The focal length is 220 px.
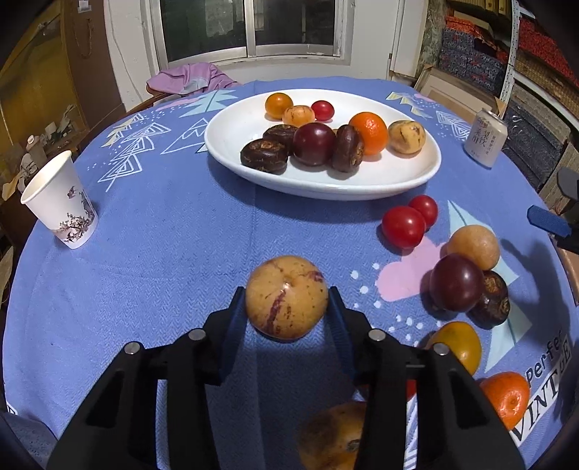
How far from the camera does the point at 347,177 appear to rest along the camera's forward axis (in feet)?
0.616

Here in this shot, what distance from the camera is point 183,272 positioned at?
0.465 feet

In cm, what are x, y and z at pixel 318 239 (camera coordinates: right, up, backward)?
(2.3, -0.1, -15.8)

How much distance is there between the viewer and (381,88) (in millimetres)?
428

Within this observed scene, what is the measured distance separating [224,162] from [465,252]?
7.47 inches

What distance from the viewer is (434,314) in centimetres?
11.9

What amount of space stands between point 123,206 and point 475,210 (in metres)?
0.382

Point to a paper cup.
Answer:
(60, 206)

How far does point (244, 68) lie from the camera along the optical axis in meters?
0.979

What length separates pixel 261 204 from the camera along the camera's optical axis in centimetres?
18.0

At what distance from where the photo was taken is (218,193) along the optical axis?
0.190 m

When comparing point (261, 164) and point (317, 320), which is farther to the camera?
point (261, 164)

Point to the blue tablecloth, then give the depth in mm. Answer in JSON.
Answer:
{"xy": [163, 235], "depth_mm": 162}

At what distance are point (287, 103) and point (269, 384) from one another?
294mm

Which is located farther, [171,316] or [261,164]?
[261,164]

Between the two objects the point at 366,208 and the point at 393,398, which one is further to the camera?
the point at 366,208

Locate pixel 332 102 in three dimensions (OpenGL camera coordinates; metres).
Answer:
(0.070, 0.205, -0.286)

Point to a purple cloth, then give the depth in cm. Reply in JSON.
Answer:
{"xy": [188, 78], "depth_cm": 72.3}

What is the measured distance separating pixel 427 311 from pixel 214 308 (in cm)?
13.8

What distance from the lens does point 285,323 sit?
0.100m
